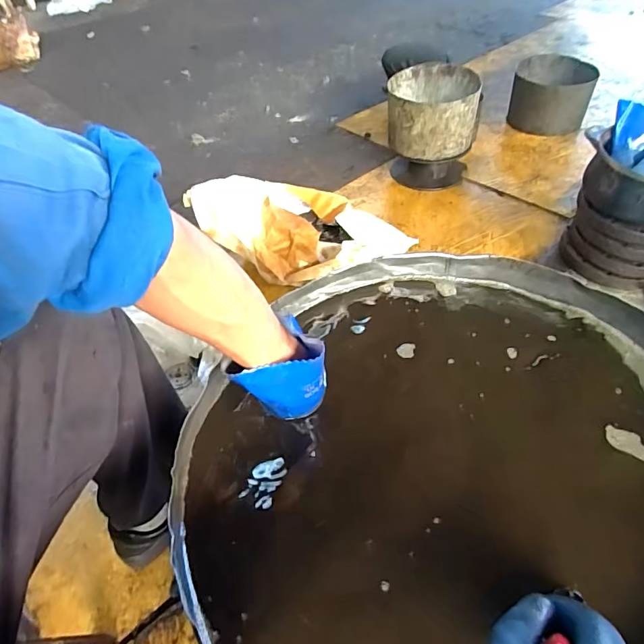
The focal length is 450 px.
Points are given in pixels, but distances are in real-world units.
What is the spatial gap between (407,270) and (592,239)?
2.147ft

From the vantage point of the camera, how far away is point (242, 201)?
1.30m

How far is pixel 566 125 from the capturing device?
1.55 metres

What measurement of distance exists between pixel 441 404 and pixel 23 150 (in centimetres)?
45.2

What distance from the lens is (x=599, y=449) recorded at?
0.47 metres

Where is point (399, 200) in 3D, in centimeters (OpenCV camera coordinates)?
(25.6, -40.4, 148.7)

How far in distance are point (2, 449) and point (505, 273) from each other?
24.88 inches

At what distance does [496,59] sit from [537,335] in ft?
6.82

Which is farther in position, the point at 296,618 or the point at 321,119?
the point at 321,119

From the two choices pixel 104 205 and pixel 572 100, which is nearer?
pixel 104 205

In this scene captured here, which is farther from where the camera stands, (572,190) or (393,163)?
(393,163)

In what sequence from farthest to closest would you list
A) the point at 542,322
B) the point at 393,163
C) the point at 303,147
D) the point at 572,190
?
the point at 303,147
the point at 393,163
the point at 572,190
the point at 542,322

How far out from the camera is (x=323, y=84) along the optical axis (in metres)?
2.17

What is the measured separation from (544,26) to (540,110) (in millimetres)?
1081

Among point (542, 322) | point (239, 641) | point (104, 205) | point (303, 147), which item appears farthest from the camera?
point (303, 147)

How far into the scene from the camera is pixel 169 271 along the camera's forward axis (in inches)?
13.33

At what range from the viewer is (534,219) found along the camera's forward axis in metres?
1.31

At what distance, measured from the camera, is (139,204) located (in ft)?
0.99

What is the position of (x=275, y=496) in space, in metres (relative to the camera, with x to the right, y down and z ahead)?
(-0.049, 0.183, 0.470)

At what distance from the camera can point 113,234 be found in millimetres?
293

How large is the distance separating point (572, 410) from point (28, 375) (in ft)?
1.91

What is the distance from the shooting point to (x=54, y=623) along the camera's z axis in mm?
740

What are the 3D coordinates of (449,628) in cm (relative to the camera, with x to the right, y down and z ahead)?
(10.8, 26.0, 38.0)
